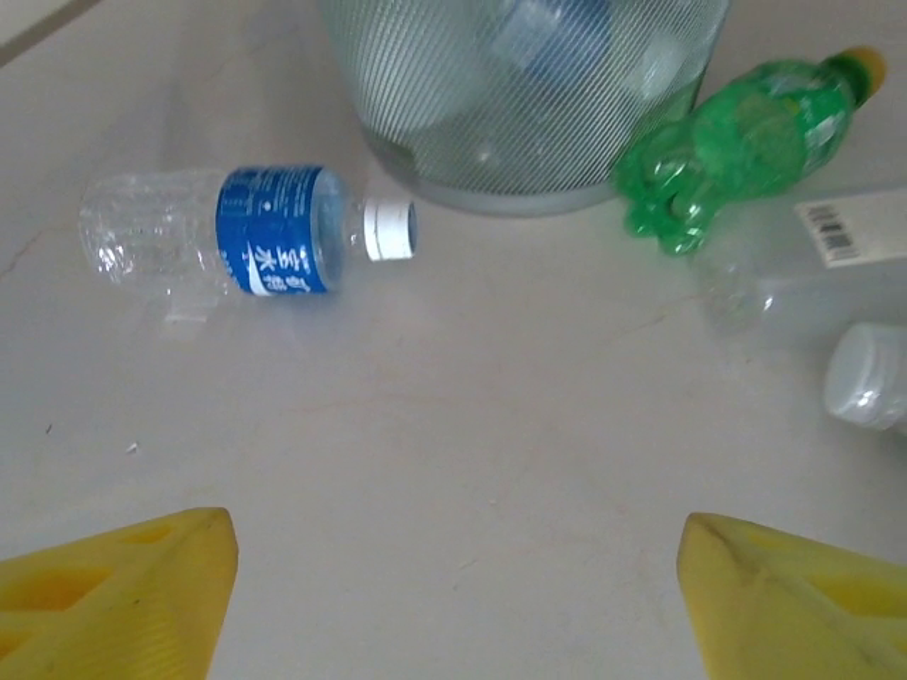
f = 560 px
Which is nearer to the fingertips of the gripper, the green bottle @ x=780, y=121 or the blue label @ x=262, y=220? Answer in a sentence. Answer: It's the blue label.
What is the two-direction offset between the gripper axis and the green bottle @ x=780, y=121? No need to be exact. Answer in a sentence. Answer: Move 15 cm right and 5 cm up.
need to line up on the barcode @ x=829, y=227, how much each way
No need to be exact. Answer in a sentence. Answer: Move 15 cm right and 1 cm up.
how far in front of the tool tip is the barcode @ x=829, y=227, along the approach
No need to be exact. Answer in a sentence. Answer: The barcode @ x=829, y=227 is 15 cm ahead.
